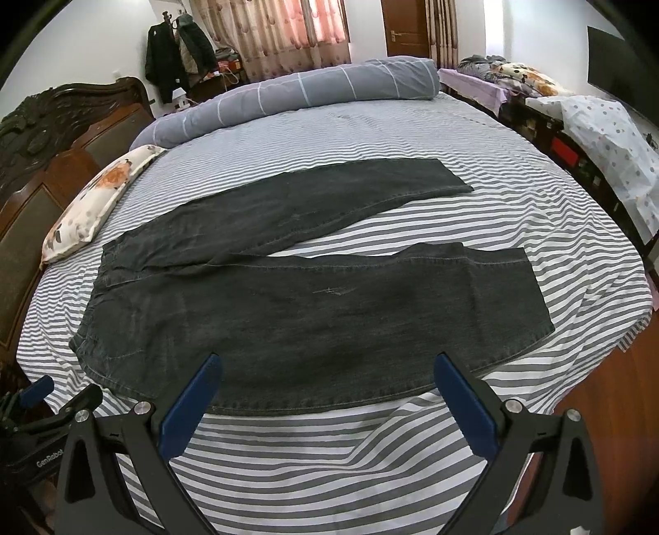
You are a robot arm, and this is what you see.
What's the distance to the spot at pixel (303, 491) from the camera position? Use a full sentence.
The photo places the spot at pixel (303, 491) at a depth of 167 millimeters.
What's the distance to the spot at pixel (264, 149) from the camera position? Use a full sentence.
The photo places the spot at pixel (264, 149) at a depth of 633 millimeters.
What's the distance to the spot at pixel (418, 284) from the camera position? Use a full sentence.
The photo places the spot at pixel (418, 284) at a depth of 293 millimeters.
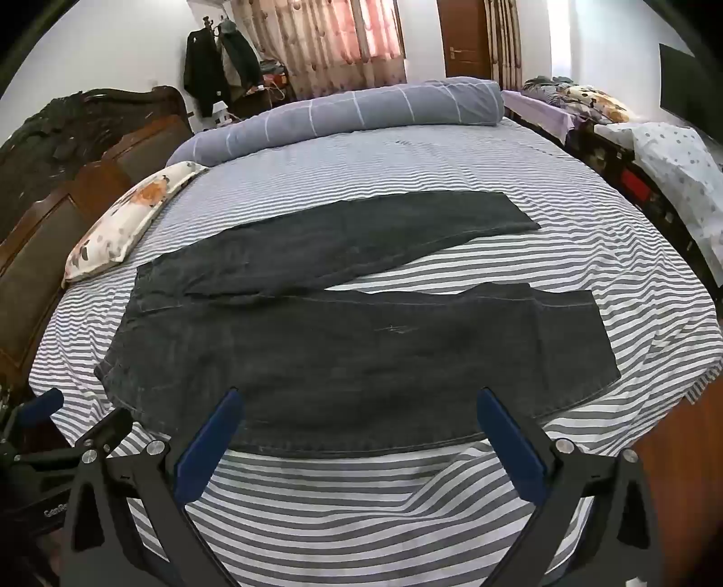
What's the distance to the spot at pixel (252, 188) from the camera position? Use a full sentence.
The photo places the spot at pixel (252, 188) at a depth of 681 millimeters.
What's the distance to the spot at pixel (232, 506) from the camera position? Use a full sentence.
The photo places the spot at pixel (232, 506) at a depth of 210 millimeters.
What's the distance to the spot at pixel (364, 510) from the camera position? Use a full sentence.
The photo places the spot at pixel (364, 510) at a depth of 201 millimeters.
